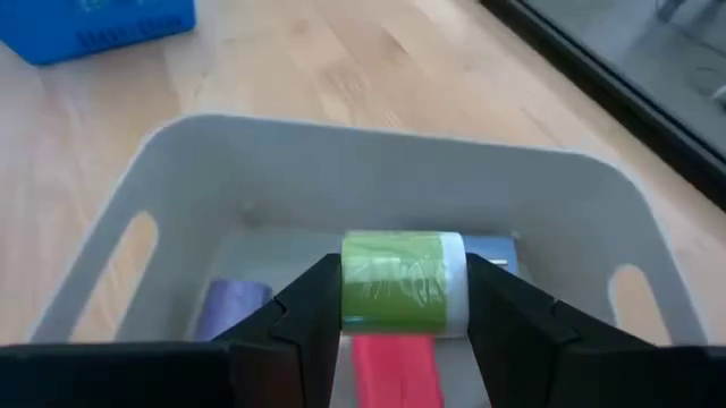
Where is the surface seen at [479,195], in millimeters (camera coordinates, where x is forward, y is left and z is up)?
(177, -55, 5)

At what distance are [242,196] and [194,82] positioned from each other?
0.144 m

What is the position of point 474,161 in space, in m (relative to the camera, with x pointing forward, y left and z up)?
(0.160, -0.048, 0.019)

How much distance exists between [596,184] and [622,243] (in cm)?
2.6

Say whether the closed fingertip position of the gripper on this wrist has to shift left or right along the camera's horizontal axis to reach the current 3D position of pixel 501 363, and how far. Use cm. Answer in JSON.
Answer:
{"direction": "right", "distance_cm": 1.8}

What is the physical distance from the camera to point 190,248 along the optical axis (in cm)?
18.4

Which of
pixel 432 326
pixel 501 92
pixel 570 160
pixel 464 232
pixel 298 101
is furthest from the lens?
pixel 501 92

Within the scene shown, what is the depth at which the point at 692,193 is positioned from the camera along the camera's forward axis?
0.840 feet

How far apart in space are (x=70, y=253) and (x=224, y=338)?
19.4 cm

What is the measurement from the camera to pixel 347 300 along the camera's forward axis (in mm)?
98

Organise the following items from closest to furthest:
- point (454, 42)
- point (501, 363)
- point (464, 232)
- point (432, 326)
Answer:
point (501, 363) < point (432, 326) < point (464, 232) < point (454, 42)

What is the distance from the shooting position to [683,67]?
154.7 centimetres

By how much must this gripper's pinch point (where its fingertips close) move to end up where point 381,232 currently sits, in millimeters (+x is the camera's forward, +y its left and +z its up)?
(2, 5, 10)

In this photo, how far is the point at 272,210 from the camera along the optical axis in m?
0.202

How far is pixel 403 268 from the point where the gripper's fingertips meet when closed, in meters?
0.009

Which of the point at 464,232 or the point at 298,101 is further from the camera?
the point at 298,101

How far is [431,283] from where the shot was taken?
0.323 ft

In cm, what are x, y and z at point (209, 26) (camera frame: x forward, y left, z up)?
(32.2, 13.7, 15.8)

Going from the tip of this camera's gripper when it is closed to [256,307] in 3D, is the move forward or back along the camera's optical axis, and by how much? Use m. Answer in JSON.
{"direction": "forward", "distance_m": 0.054}

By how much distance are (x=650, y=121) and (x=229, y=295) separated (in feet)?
1.045

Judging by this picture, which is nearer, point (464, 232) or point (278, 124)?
point (278, 124)

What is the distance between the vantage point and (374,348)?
0.485ft

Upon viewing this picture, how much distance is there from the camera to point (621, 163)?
26.7 cm

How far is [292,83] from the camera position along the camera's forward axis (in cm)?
28.9

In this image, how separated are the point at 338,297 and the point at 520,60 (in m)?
0.316

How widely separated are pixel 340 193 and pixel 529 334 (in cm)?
13.0
